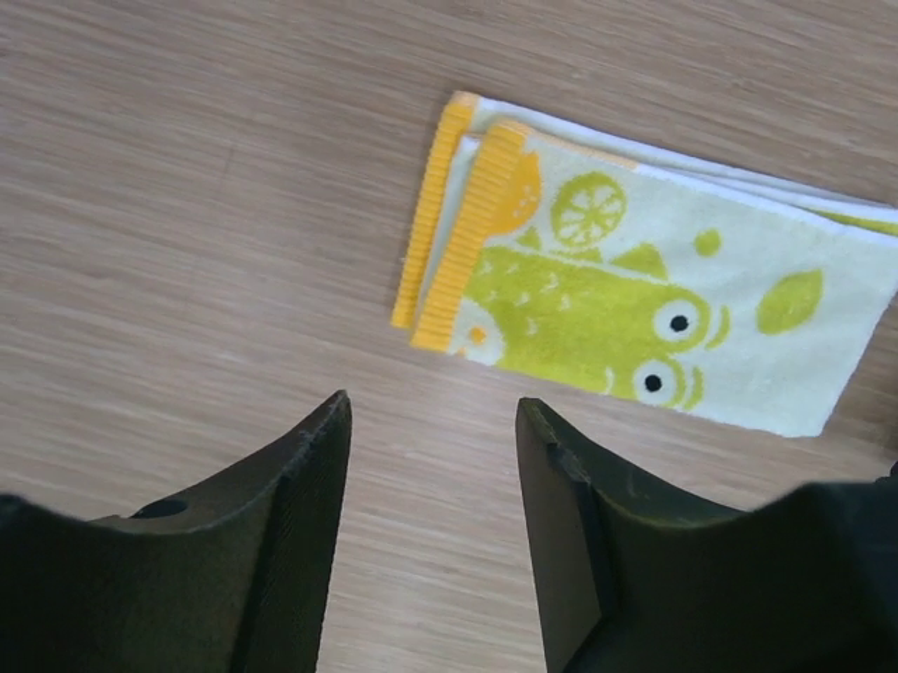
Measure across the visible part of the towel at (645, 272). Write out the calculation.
Physical size ≈ 25.8 cm
Opposite edges: (416, 213), (871, 331)
Size in the image = √((871 - 416)² + (331 - 213)²) = 470 px
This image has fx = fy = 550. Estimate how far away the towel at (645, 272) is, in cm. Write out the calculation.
Depth = focal length · physical size / size in the image = 550 · 25.8 / 470 = 30.2 cm
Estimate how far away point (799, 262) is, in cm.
28.5
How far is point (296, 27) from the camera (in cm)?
26.9
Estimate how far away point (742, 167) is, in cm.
28.2
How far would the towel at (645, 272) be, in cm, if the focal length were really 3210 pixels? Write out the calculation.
Depth = focal length · physical size / size in the image = 3210 · 25.8 / 470 = 176.2 cm
